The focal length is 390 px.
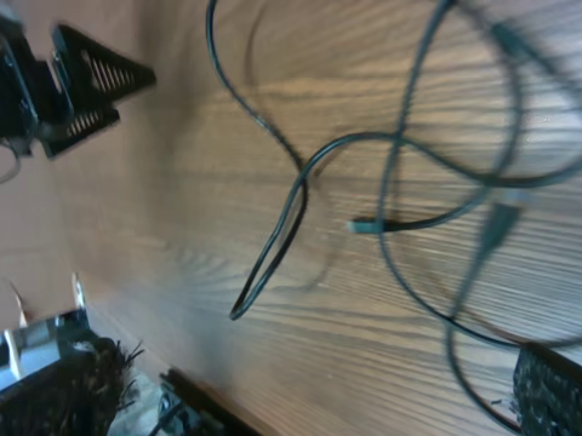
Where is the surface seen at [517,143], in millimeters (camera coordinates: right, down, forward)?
(114, -38, 189)

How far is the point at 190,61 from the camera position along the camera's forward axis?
386 millimetres

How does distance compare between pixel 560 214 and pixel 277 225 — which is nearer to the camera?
pixel 560 214

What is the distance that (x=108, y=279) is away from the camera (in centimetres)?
72.1

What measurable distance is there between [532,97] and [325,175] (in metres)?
0.145

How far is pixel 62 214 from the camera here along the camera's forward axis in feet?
2.834

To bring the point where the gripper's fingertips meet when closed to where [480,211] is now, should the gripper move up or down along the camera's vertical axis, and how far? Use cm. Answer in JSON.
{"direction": "up", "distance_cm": 3.8}

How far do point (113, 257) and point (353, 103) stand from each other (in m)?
0.556

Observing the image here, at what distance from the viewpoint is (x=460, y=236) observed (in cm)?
22.1

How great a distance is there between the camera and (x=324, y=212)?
29.8 cm

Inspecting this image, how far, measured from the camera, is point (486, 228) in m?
0.209

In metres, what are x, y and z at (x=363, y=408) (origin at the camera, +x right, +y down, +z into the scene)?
(0.058, 0.153, 0.312)

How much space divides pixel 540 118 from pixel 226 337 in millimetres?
382

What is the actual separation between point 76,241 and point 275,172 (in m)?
0.647

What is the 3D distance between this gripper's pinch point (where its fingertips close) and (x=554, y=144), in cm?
15.9

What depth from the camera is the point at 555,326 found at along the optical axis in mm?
192

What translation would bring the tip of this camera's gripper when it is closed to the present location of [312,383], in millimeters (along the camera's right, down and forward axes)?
(12, 115, 260)

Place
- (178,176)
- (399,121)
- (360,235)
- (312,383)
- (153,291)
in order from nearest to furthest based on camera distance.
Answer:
1. (399,121)
2. (360,235)
3. (312,383)
4. (178,176)
5. (153,291)

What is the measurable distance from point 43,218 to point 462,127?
0.892 m

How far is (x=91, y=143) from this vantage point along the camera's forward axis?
2.110ft

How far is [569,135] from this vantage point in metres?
0.172

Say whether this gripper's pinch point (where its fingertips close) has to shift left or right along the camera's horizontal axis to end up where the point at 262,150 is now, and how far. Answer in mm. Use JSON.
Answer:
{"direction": "left", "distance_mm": 32}

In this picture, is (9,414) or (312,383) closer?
(9,414)

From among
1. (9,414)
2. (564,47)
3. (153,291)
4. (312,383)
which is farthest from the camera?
(153,291)

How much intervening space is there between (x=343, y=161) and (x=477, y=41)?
0.368ft

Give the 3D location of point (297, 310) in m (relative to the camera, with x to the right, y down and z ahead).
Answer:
(0.007, 0.081, 0.347)

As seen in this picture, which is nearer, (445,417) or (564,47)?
(564,47)
